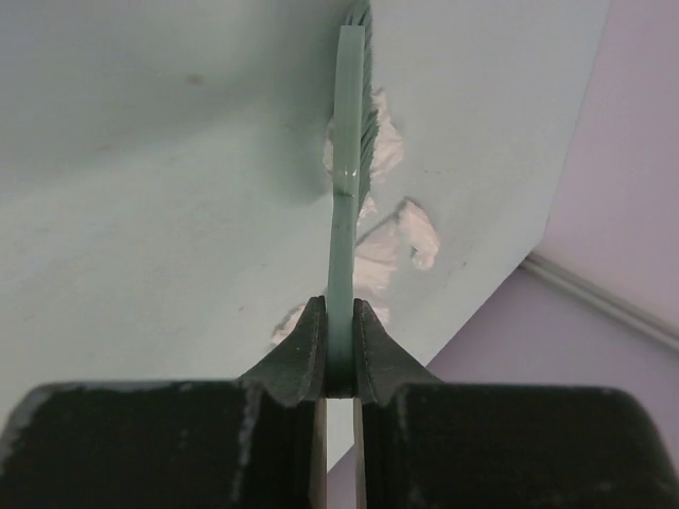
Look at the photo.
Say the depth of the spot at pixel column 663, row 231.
~555 mm
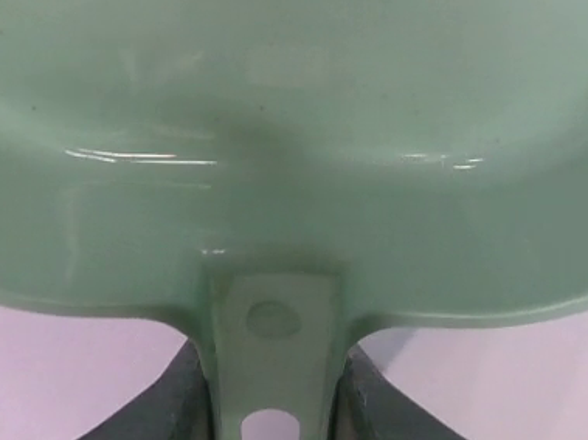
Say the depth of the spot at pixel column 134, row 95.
~104 mm
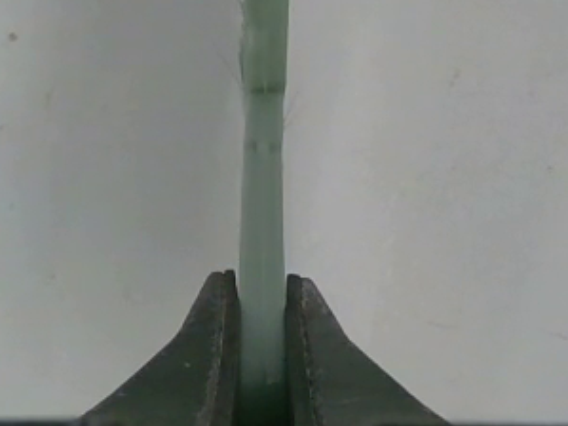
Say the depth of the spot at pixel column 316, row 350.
~102 mm
